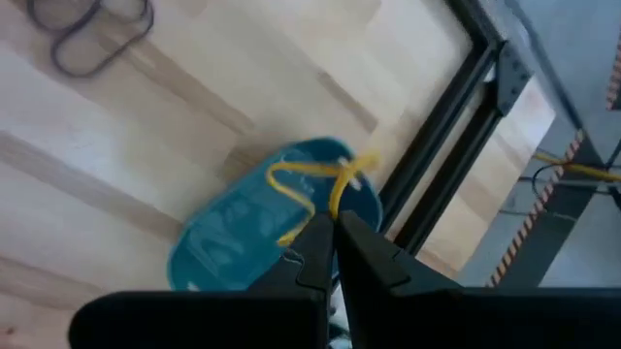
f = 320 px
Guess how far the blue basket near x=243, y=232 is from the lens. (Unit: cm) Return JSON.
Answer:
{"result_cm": 27.3}
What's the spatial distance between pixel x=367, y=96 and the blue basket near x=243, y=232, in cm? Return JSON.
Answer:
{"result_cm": 17.1}
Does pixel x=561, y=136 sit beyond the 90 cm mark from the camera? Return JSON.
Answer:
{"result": true}
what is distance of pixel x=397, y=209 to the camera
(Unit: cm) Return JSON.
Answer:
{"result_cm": 32.3}
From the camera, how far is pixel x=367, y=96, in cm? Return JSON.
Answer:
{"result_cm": 30.2}
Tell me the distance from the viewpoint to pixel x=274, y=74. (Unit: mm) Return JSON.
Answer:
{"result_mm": 262}
